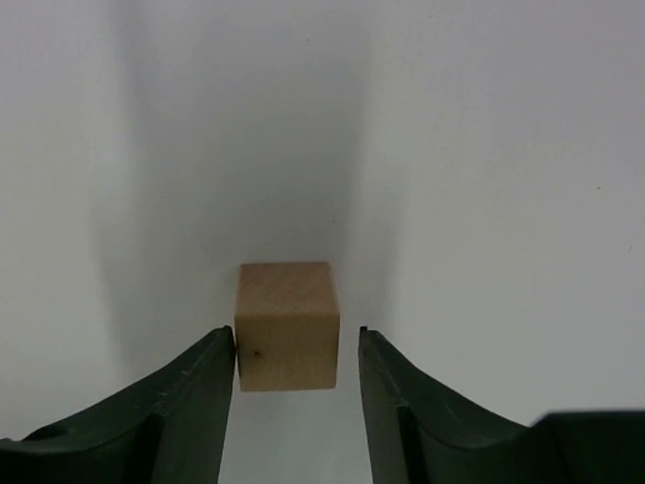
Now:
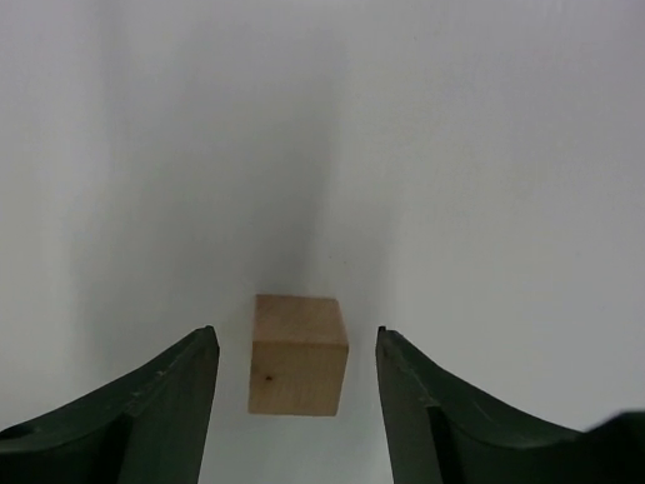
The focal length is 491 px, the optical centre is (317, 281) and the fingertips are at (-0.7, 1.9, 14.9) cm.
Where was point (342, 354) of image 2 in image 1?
[333, 323]
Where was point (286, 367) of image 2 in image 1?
[274, 340]
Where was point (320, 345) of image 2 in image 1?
[309, 315]
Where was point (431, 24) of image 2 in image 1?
out of view
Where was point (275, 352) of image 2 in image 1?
[261, 325]
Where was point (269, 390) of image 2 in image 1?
[258, 367]
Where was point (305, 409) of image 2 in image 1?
[300, 383]
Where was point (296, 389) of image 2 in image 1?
[288, 363]
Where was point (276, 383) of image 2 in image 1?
[266, 358]
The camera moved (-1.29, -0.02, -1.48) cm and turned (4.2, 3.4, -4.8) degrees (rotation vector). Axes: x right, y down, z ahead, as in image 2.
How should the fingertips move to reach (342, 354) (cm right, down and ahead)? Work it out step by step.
Same point in image 1: (333, 323)
Lens distortion: small
Corrected for the turn = (333, 323) rotated by (-4.2, -3.4, 4.8) degrees = (299, 360)
Disparity in x = 299 - 342 = -43 px
Pixels from centre = 299 - 317 = -18 px
Depth = (focal length × move right - pixels from centre × move ahead) / disparity = (491 × (-1.29) - (-18) × (-1.48)) / (-43) = (-633.39 - 26.64) / (-43) = -660.03 / (-43) = 15.3 cm
Right of the camera = (x - centre x) × depth / focal length = (342 - 317) × 15.3 / 491 = 0.8 cm
Down from the camera = (y - centre y) × depth / focal length = (354 - 281) × 15.3 / 491 = 2.3 cm
From the fingertips = (right, down, depth) - fingertips = (0.8, 2.3, 15.3) - (-0.7, 1.9, 14.9) = (1.5, 0.4, 0.4) cm
If I closed now, would that point be between the fingertips? yes
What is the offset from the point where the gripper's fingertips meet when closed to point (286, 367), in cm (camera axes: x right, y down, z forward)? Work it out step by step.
Same point in image 1: (274, 340)
Lens distortion: small
Corrected for the turn = (274, 340) rotated by (-4.2, -3.4, 4.8) degrees = (237, 372)
Disparity in x = 237 - 286 = -49 px
Pixels from centre = 237 - 317 = -80 px
Depth = (focal length × move right - pixels from centre × move ahead) / disparity = (491 × (-1.29) - (-80) × (-1.48)) / (-49) = (-633.39 - 118.4) / (-49) = -751.79 / (-49) = 15.3 cm
Right of the camera = (x - centre x) × depth / focal length = (286 - 317) × 15.3 / 491 = -1.0 cm
Down from the camera = (y - centre y) × depth / focal length = (367 - 281) × 15.3 / 491 = 2.7 cm
From the fingertips = (right, down, depth) - fingertips = (-1.0, 2.7, 15.3) - (-0.7, 1.9, 14.9) = (-0.3, 0.8, 0.4) cm
If I closed now, would that point be between the fingertips? yes
